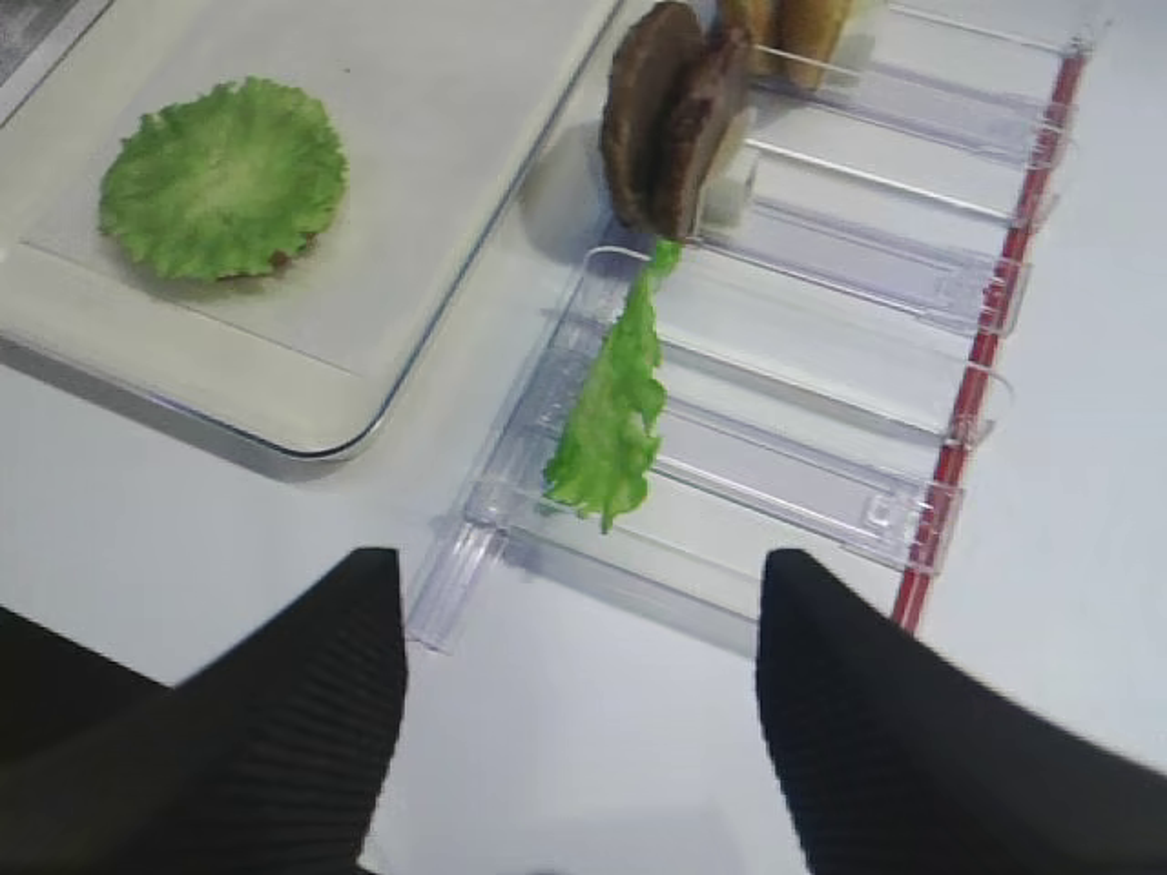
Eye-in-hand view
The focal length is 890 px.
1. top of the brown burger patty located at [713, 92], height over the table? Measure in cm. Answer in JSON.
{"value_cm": 9.3}
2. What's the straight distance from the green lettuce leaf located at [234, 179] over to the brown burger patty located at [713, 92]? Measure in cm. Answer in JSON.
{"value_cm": 22.9}
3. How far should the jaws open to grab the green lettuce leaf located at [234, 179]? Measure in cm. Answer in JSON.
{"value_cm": 11.2}
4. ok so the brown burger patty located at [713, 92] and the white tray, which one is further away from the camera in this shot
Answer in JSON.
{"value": "white tray"}
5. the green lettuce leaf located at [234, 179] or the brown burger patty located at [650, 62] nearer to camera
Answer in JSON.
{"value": "brown burger patty"}
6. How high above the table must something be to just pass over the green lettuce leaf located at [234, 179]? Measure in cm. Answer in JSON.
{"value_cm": 2.2}
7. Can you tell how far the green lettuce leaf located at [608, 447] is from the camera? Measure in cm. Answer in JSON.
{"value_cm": 30.7}
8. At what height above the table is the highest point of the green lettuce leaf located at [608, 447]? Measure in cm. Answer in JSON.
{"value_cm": 10.7}
